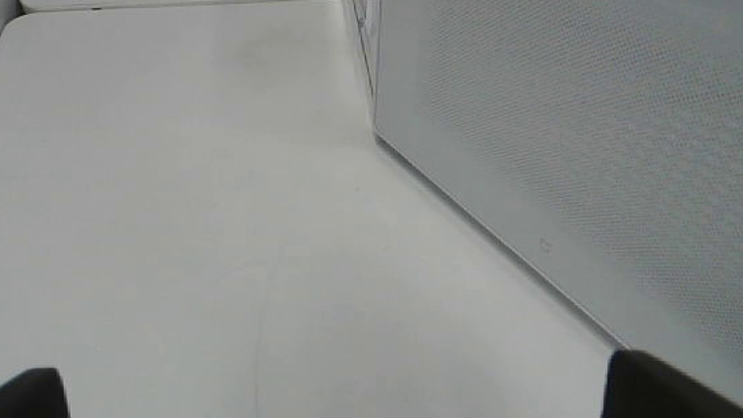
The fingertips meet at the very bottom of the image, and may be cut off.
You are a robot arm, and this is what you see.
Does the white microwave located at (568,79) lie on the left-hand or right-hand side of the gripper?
Right, that's it.
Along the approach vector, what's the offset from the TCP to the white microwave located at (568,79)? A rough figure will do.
The white microwave located at (568,79): 26 centimeters.
